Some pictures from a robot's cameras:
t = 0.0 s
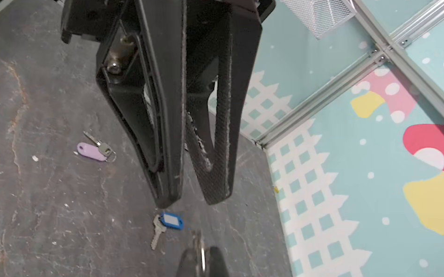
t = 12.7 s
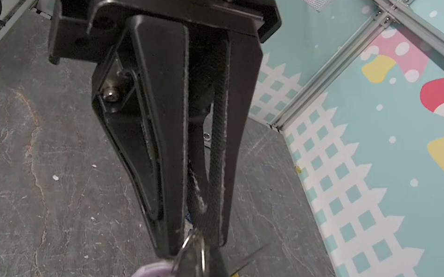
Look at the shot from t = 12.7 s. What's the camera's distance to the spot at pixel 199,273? About 8.6 cm
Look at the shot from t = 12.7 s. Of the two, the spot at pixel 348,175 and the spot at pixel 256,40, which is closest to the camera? The spot at pixel 256,40
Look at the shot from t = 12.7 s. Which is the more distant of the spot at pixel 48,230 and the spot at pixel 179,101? The spot at pixel 48,230
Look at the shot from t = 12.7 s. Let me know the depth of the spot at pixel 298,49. About 83.5 cm
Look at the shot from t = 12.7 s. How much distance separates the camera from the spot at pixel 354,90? About 81.8 cm
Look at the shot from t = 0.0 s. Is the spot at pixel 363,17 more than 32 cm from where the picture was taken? Yes
